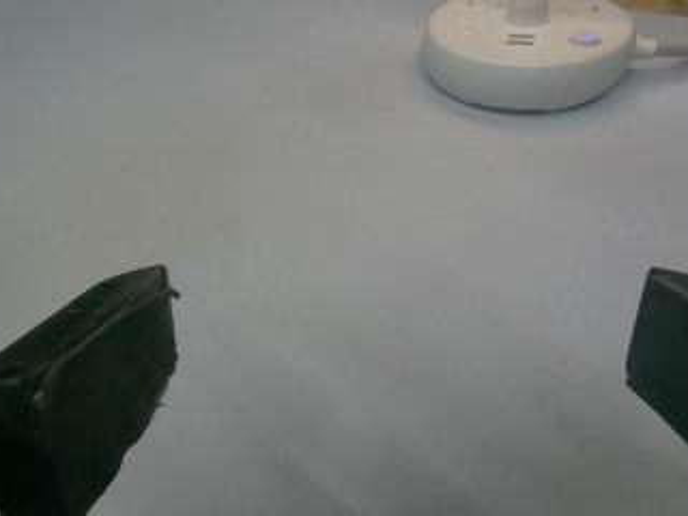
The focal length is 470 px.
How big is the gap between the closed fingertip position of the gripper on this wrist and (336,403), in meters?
0.06

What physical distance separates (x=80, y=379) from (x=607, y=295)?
6.70 inches

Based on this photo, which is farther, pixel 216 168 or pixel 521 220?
pixel 216 168

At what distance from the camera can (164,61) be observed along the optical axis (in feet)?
1.14

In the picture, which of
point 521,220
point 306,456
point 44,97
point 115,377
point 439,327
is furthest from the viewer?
point 44,97

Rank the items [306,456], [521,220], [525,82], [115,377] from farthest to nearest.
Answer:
[525,82] → [521,220] → [306,456] → [115,377]

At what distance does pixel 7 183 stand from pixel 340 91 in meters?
0.20

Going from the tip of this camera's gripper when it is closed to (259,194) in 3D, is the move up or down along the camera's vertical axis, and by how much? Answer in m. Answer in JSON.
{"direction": "up", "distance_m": 0.038}

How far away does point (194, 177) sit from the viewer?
24.6cm

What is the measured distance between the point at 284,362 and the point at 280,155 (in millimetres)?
127

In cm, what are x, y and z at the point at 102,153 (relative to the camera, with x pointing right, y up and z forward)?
(-13.9, 6.0, 26.9)

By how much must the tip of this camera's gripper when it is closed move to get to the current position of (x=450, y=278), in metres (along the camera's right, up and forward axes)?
(0.031, -0.002, 0.071)

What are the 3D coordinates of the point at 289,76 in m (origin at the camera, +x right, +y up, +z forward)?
(-0.037, 0.122, 0.314)

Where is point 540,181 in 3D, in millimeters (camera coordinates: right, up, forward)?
(92, 36, 217)

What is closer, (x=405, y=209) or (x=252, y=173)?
(x=405, y=209)

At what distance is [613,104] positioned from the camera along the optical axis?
0.26 metres

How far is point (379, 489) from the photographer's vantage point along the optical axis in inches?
5.24

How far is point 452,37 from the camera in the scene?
26.5 centimetres

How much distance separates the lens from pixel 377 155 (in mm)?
243

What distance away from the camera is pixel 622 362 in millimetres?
151

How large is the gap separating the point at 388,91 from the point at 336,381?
7.71 inches

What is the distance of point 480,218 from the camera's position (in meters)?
0.20

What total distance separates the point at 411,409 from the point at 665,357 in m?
0.08

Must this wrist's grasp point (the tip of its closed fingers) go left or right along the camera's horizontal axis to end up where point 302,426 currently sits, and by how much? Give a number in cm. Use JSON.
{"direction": "left", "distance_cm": 2.4}

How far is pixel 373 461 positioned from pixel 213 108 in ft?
0.77

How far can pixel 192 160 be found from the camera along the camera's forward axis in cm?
25.6

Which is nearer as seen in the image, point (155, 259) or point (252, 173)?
point (155, 259)
